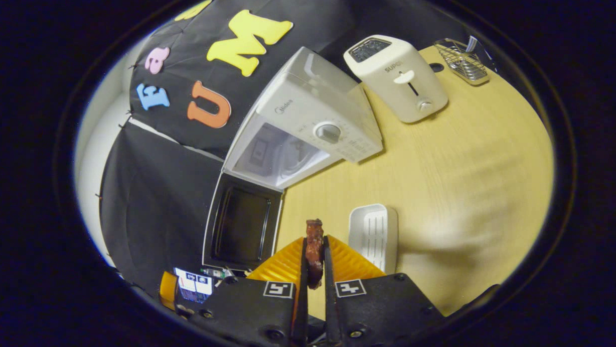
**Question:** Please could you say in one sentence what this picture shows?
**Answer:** It shows a wide-angle view of a gripper holding a reddish-brown item near an open white microwave and a white toaster on a light wood-coloured surface.

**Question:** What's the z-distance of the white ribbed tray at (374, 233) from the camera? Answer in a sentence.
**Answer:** The camera is 24 cm from the white ribbed tray at (374, 233).

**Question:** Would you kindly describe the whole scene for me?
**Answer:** A gripper with black and yellow fingers holds a small reddish-brown object above a light wood-coloured surface. A white microwave with its door open, a white toaster, a small white tray and a metal rack are arranged around it. Colourful letters are attached to a black cloth backdrop.

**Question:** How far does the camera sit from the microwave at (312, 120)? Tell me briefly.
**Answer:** 23 cm, roughly.

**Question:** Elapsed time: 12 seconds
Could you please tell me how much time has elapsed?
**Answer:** The elapsed time is 12 seconds.

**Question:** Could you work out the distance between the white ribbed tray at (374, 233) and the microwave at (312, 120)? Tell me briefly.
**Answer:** approx 23 cm

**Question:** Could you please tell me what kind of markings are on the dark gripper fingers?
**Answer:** Black-and-white square markers

